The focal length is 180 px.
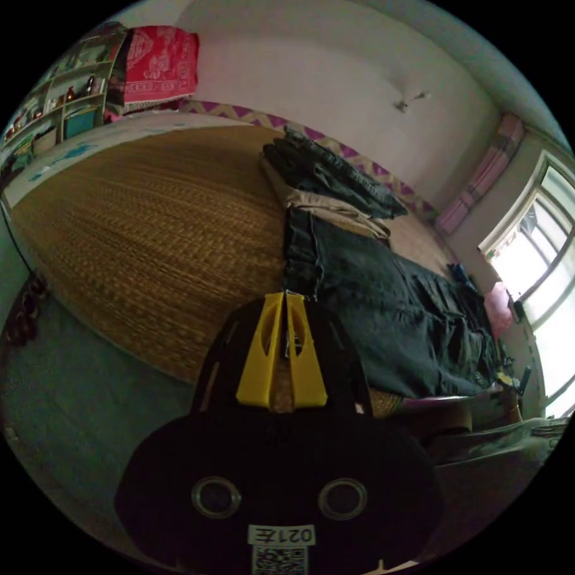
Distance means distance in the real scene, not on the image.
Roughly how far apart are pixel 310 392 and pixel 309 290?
18.4cm

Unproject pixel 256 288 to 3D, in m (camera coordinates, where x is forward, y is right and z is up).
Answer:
(0.212, -0.037, -0.001)

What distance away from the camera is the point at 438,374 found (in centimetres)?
24.2

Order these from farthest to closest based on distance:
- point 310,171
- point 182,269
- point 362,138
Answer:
point 362,138, point 310,171, point 182,269

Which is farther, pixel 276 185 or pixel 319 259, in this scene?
pixel 276 185

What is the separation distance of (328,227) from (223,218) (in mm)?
219

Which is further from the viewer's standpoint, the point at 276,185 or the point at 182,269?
the point at 276,185

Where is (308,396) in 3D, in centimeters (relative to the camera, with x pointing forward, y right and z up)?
(6.1, 0.8, -4.1)

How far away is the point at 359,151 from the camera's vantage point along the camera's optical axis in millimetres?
1487

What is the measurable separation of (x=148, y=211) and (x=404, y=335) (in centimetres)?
46.9

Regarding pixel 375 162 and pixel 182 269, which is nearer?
pixel 182 269

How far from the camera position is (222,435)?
0.138 feet

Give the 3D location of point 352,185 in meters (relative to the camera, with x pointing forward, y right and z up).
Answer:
(0.384, 0.159, 0.250)

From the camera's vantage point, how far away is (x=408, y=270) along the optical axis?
0.465 m

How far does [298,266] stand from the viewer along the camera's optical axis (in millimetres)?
260

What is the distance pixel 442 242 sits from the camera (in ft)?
4.507

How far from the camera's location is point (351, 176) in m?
0.355

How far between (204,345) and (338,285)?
0.202 metres

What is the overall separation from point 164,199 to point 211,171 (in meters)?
0.185

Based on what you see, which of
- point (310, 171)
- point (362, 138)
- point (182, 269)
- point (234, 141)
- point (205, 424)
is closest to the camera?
point (205, 424)

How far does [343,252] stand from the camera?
33.5 cm

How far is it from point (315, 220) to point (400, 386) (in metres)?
0.338

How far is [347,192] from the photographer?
394 mm
